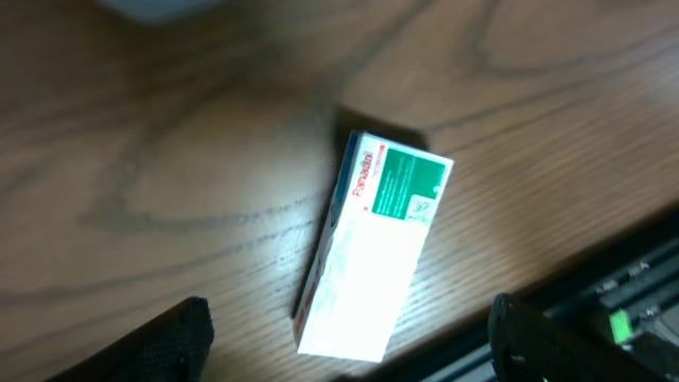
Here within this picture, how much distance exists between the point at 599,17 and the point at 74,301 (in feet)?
1.101

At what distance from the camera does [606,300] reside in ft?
0.757

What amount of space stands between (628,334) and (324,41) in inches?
10.95

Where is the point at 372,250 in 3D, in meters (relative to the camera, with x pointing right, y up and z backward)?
(0.015, -0.030, -0.175)

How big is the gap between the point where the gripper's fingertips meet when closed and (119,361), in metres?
0.052

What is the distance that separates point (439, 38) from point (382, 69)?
3.6cm

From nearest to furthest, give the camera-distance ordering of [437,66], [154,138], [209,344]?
[209,344]
[154,138]
[437,66]

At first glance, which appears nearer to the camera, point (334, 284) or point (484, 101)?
point (334, 284)

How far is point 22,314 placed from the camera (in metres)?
0.172

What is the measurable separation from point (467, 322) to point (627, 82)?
0.616 feet

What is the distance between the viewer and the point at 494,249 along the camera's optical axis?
0.225m

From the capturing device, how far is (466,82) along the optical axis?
19.5cm

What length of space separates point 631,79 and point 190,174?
27.5 cm

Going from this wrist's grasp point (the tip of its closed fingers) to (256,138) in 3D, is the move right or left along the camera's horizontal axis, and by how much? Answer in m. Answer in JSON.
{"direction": "left", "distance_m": 0.043}

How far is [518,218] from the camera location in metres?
0.223

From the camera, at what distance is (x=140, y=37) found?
0.157 m

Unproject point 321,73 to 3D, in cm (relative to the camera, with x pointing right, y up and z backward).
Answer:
(-1.0, 6.1, -17.8)

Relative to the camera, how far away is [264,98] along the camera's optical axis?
17.4 centimetres

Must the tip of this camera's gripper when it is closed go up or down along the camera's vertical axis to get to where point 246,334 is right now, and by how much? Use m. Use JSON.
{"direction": "down", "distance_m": 0.050}

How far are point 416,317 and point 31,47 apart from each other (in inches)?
9.69

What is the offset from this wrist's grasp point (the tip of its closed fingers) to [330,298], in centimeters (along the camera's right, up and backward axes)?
(-0.5, -2.1, -8.2)

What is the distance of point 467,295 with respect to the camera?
22.9 cm

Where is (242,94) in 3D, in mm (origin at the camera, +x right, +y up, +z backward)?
(-50, 48, -172)

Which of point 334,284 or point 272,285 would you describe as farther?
point 272,285

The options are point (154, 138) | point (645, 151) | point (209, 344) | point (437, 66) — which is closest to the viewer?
point (209, 344)

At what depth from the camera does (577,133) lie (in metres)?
0.219

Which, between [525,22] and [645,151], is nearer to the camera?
[525,22]
